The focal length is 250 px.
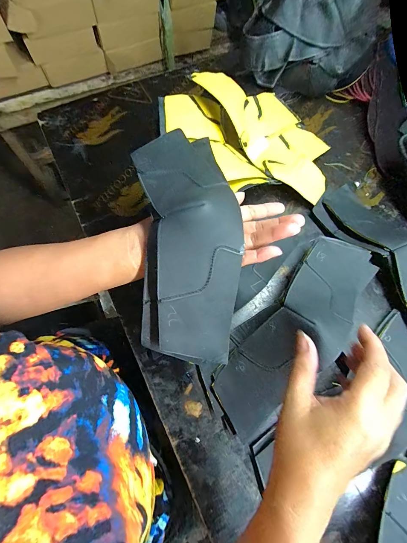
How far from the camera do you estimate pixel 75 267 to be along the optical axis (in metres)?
0.253

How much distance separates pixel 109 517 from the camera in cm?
18.9

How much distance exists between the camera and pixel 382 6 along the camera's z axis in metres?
0.433

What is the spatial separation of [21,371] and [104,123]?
0.461 metres

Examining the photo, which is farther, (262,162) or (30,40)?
(30,40)

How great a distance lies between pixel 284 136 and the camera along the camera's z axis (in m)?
0.469

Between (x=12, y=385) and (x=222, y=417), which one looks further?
(x=222, y=417)

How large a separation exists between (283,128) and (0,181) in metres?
1.411

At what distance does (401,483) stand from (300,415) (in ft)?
0.759

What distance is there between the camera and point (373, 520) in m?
0.305

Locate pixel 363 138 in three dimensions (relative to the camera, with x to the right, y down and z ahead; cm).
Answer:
(31.8, -26.7, 50.5)

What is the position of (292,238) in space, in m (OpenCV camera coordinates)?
(0.151, -0.057, 0.434)

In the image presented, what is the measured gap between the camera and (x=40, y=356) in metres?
0.218

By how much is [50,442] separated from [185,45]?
46.44 inches

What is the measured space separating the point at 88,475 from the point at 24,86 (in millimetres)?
1082

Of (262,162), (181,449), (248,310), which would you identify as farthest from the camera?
(262,162)

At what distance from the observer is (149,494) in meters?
0.279

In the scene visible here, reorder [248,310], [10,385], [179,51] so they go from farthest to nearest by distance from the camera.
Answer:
[179,51] > [248,310] > [10,385]

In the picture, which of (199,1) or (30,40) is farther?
(199,1)

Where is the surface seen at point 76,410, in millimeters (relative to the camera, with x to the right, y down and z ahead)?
(-121, 130, 237)

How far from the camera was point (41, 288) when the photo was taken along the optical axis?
0.854ft

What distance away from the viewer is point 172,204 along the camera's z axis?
228mm

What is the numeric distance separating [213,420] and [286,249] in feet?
0.907
